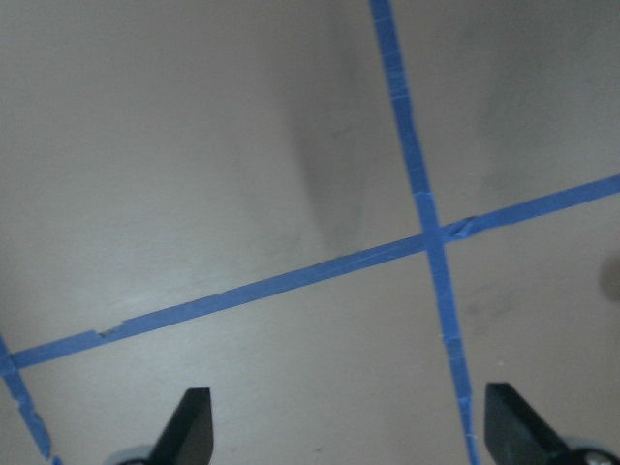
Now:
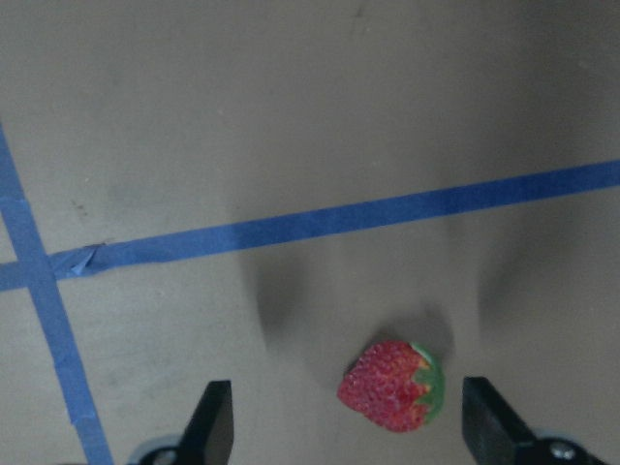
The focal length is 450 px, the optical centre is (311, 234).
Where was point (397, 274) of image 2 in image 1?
out of view
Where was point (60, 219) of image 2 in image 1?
[451, 202]
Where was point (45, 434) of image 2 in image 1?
[425, 353]
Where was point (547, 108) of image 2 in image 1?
out of view
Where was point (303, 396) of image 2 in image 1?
[600, 311]
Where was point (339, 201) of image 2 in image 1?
out of view
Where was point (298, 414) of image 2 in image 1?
[596, 324]
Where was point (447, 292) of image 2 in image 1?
out of view
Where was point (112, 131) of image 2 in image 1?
[489, 140]
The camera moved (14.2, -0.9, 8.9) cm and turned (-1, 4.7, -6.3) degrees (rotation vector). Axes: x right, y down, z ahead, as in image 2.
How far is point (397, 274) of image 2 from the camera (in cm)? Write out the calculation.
Same point in image 1: out of view, so can't triangulate
Depth ≈ 17.0 cm
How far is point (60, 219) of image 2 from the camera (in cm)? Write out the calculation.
Same point in image 1: (451, 202)
Lens distortion: small
With the camera's turn undone = (451, 202) rotated by (1, -4.7, 6.3) degrees = (415, 208)
Parallax in x = 415 - 60 = 355 px
Pixels from centre = 415 - 311 = 104 px
Depth = (focal length × move right - pixels from centre × move ahead) / parallax = (450 × 14.2 - 104 × 8.9) / 355 = (6390 - 925.6) / 355 = 5464.4 / 355 = 15.4 cm
